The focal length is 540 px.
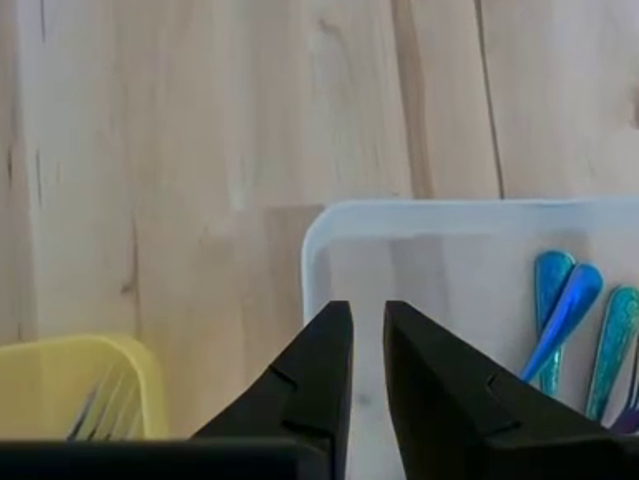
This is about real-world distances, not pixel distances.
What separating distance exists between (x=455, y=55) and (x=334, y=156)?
0.265 ft

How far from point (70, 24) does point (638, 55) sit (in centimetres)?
28.3

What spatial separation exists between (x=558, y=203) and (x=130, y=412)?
225mm

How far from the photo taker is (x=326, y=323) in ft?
0.31

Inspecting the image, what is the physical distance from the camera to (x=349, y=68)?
0.26 meters

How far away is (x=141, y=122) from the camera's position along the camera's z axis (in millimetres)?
251

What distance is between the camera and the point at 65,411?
236 millimetres

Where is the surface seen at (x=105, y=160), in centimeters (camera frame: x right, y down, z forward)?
(-9.8, -3.6, 24.8)

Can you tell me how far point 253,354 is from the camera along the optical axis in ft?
0.81

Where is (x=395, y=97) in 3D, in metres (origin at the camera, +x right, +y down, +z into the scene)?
(0.037, -0.070, 0.264)

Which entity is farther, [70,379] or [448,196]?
[448,196]

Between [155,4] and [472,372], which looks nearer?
[472,372]

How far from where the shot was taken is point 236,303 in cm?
24.9

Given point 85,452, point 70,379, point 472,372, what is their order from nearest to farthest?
point 85,452 → point 472,372 → point 70,379

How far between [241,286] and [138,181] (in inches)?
2.64

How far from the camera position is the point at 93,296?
0.24 meters

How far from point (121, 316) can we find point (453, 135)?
0.18 metres

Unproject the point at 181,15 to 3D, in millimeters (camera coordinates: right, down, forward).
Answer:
(-65, -106, 256)

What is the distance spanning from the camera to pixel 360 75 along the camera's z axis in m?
0.26

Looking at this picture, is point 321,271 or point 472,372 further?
point 321,271

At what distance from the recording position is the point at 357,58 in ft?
0.86

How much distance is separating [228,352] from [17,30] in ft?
0.58

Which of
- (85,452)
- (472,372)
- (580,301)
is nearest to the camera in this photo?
(85,452)
